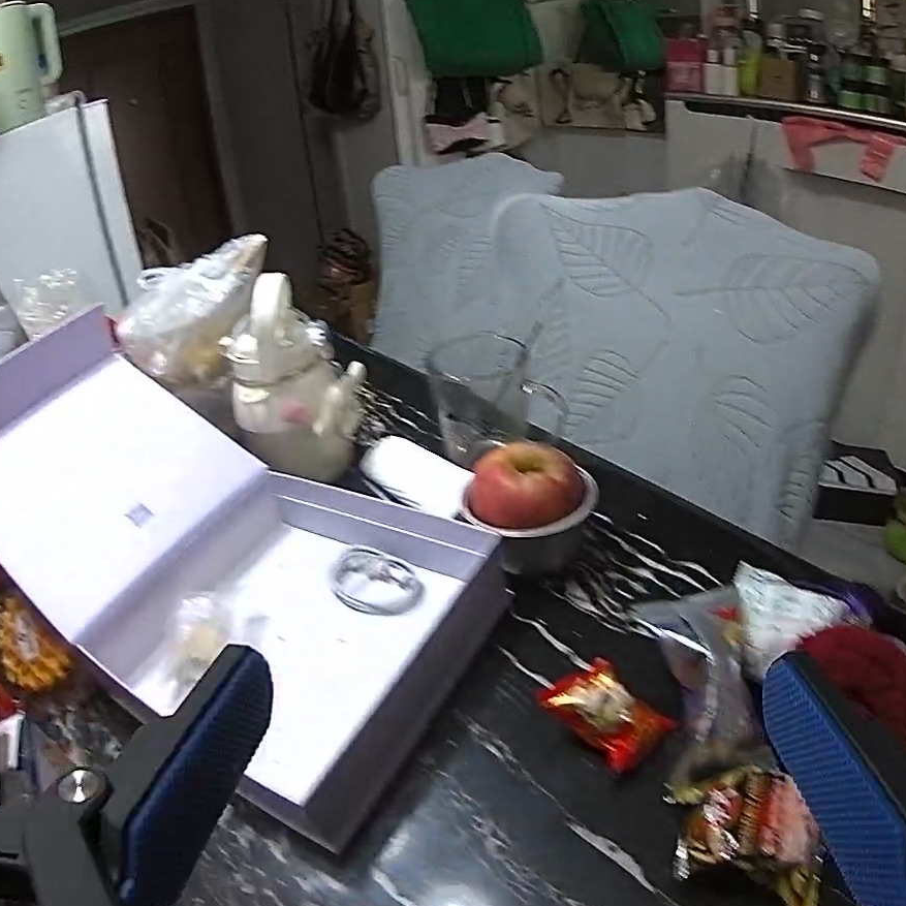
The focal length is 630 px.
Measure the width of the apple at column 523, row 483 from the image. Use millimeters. 81 mm
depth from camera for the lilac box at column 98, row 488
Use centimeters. 43.6 cm
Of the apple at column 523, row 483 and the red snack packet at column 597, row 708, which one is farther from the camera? The apple
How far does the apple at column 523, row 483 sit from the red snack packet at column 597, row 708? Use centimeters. 16.2 cm
